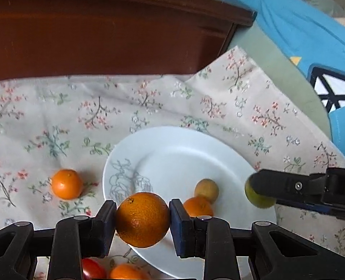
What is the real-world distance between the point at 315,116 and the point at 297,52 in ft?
0.327

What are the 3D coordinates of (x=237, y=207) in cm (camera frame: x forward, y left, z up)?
(30.3, -7.7, -7.9)

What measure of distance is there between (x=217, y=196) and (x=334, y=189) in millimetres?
172

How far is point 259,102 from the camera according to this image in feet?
1.355

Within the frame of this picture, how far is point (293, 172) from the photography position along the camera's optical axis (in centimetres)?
38.0

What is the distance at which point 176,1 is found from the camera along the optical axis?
326 mm

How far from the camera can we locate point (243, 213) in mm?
299

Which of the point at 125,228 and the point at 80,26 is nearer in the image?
the point at 125,228

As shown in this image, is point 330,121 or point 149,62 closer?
point 330,121

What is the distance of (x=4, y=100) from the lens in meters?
0.288

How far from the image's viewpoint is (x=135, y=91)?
40.4cm

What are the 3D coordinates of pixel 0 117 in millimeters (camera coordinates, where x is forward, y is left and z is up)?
(271, 201, 27)

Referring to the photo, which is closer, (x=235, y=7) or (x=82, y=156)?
(x=82, y=156)

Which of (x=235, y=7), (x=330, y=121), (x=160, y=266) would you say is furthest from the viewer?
(x=235, y=7)

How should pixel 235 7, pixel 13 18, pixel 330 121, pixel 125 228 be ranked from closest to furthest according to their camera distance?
pixel 125 228 → pixel 13 18 → pixel 330 121 → pixel 235 7

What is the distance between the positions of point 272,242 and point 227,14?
1.260 feet

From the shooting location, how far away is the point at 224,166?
13.55 inches

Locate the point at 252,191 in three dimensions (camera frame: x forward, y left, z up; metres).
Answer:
(0.191, -0.059, -0.037)

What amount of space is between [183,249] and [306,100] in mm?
341

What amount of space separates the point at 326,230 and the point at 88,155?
341 mm

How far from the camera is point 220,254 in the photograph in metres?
0.078

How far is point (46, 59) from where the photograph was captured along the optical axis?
311 mm

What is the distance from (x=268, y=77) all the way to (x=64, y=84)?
0.310 metres
